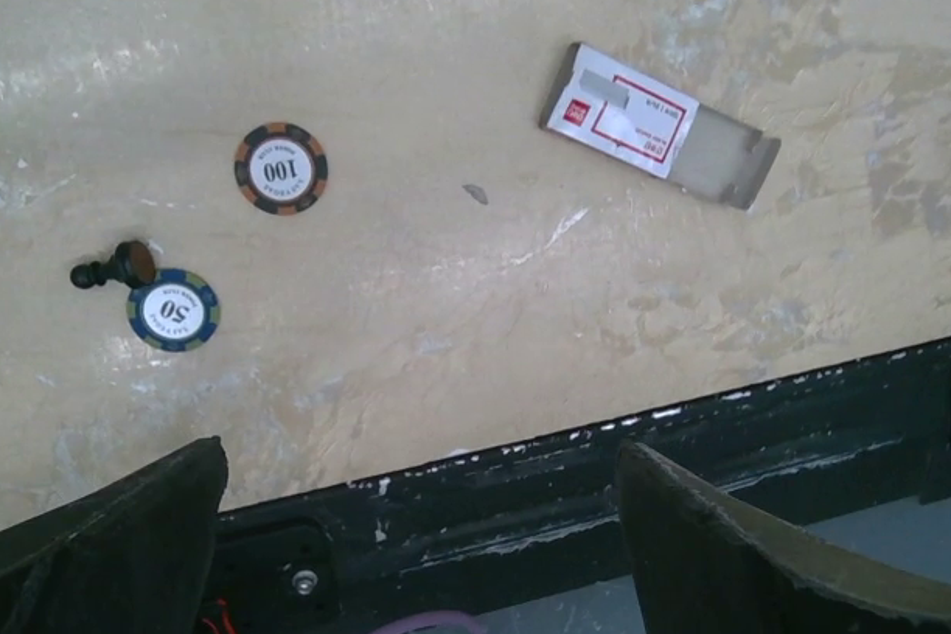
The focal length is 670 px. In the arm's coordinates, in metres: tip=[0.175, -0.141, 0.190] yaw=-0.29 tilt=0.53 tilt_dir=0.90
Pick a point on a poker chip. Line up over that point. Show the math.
Poker chip: pixel (278, 154)
Going straight down, the gripper lands at: (351, 262)
Error right in the picture: about -0.030 m
Error up in the picture: about 0.051 m
Picture right, in the arm's axes = (cos(yaw), sin(yaw)) = (cos(-0.29), sin(-0.29)) = (0.958, -0.286)
Picture up, in the arm's axes = (-sin(yaw), cos(yaw)) = (0.286, 0.958)
Move = error right * picture right + error up * picture up = -0.030 * (0.958, -0.286) + 0.051 * (0.286, 0.958) = (-0.014, 0.057) m
Goal = tip + move = (0.175, -0.141) + (-0.014, 0.057) = (0.161, -0.084) m
Distance to move = sqrt((-0.014)^2 + 0.057^2) = 0.059 m
Lined up already (within 0.02 m)? 0.059 >= 0.02, so no
